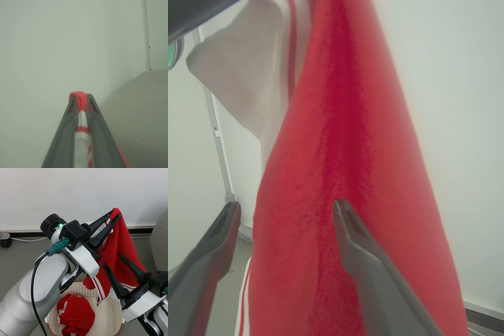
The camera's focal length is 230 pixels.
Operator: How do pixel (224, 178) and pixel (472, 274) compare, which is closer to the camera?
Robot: pixel (472, 274)
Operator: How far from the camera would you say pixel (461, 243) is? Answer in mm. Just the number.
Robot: 615
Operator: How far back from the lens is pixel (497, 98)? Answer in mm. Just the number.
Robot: 504
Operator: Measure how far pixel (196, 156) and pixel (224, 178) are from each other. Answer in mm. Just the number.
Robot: 159
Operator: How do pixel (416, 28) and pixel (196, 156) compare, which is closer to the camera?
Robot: pixel (416, 28)
